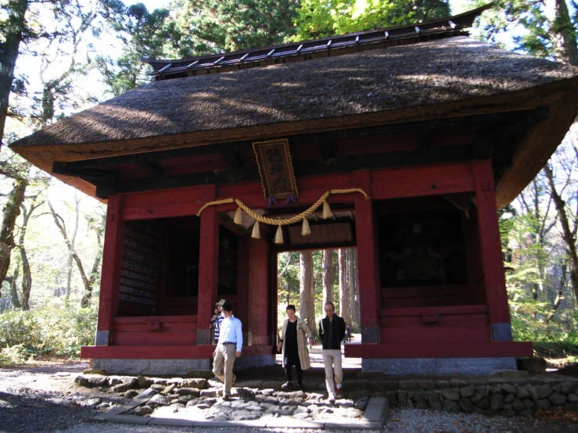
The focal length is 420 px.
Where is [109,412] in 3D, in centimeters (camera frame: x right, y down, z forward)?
(-210, 230, 496)

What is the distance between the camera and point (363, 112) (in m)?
5.38

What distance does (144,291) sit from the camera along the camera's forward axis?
8500 mm

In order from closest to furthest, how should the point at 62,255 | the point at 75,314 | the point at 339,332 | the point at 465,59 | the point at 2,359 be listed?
the point at 339,332
the point at 465,59
the point at 2,359
the point at 75,314
the point at 62,255

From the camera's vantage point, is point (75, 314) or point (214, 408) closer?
point (214, 408)

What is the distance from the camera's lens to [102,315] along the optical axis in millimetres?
6945

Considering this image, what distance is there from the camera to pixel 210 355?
6.21 meters

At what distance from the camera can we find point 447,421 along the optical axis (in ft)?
14.5

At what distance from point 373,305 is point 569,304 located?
3085cm

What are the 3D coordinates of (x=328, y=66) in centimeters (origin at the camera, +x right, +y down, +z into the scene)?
(74, -280, 786)

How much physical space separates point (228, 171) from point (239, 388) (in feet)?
11.2

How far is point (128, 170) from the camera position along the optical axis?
748 cm

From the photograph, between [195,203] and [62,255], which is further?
[62,255]

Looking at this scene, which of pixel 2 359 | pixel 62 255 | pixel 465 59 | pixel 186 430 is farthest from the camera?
pixel 62 255

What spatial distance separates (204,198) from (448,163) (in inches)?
153

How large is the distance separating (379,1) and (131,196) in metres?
11.6

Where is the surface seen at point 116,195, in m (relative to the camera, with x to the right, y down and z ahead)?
(-3.05, -0.37, 7.46)

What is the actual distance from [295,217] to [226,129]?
6.01 ft

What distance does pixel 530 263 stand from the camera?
1539 cm

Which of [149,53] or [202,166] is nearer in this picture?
[202,166]

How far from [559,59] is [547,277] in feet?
76.2

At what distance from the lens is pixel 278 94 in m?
6.48

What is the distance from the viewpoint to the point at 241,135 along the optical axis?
589cm
